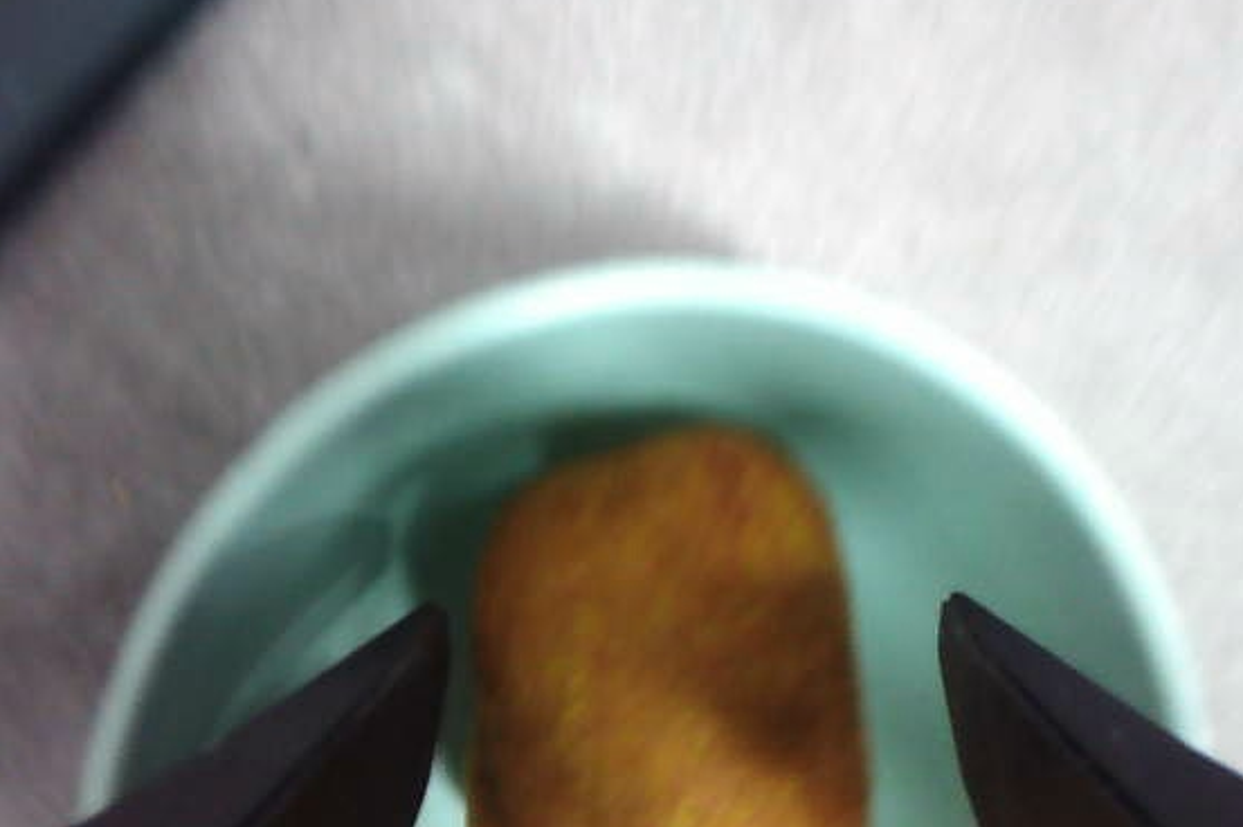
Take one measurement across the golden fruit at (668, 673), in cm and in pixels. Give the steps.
Actual span ≈ 4.9 cm
Edge pixels: (473, 673), (857, 673)
Span in pixels = 857 - 473 = 384 px
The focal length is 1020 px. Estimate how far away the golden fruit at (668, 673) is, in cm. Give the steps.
Depth = focal length × actual span / span in pixels = 1020 × 4.9 / 384 = 13.0 cm
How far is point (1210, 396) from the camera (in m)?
0.187
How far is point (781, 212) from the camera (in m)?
0.177
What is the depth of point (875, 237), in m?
0.179
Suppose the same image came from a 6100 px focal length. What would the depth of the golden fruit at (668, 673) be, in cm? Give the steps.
Depth = focal length × actual span / span in pixels = 6100 × 4.9 / 384 = 77.8 cm
